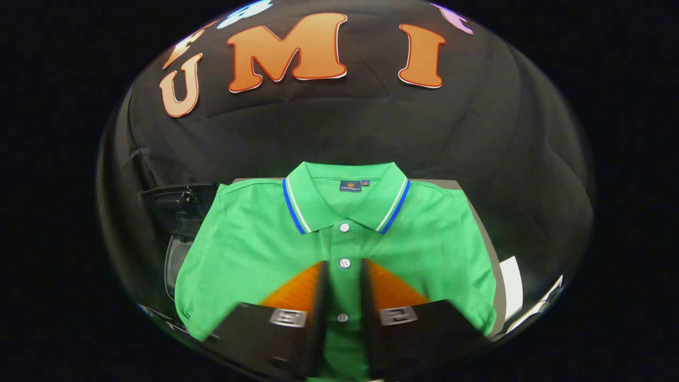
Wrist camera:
Out of the surface at (243, 103) and the surface at (321, 216), closest to the camera is the surface at (321, 216).
In camera coordinates, the surface at (282, 96) has a depth of 43.4 cm.
Between the surface at (292, 302) and the surface at (415, 178), the one more in the foreground is the surface at (292, 302).
The camera is separated from the surface at (311, 137) by 56.2 cm.
Relative to the camera, the surface at (372, 238) sits at a depth of 17.4 cm.
